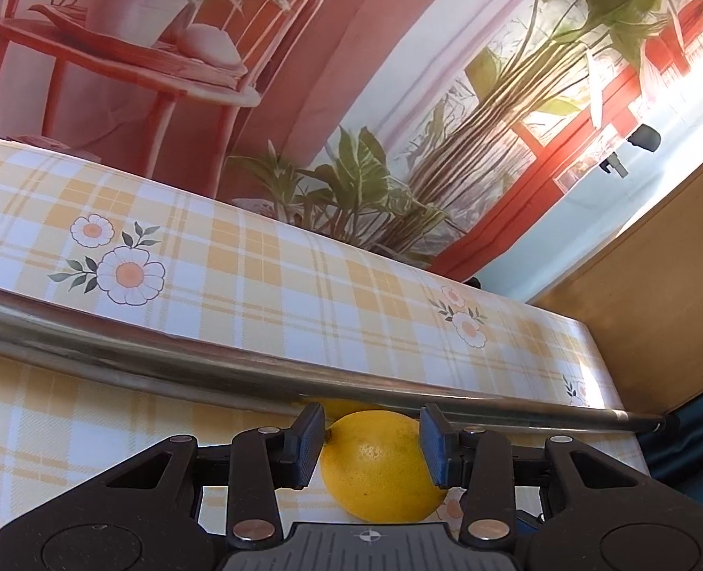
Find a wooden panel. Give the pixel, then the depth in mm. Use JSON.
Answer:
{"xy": [698, 288], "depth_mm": 434}

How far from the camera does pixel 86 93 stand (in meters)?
0.414

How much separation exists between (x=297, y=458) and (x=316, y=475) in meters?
0.095

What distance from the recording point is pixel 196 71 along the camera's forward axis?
43.2 centimetres

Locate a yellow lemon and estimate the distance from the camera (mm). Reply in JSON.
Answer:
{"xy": [378, 469], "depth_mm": 140}

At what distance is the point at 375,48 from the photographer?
0.441 m

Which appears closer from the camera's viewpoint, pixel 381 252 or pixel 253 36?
pixel 253 36

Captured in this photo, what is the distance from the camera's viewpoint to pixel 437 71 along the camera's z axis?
0.463 meters

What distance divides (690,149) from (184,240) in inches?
39.58

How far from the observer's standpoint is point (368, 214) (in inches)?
24.86

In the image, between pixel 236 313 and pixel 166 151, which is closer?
pixel 236 313

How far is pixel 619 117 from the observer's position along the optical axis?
49.5cm

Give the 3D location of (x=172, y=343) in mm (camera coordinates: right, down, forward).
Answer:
(-74, 23, 153)

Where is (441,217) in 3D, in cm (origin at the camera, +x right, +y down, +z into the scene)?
(14.7, -11.3, 63.8)

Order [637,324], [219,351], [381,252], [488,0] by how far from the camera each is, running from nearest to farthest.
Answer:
[219,351] < [488,0] < [637,324] < [381,252]

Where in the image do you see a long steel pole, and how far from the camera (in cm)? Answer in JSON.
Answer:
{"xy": [165, 363], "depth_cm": 14.9}

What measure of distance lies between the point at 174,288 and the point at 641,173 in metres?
0.979

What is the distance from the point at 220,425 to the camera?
0.556 ft

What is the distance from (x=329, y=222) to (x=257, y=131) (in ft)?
0.633

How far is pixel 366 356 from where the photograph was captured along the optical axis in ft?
0.824
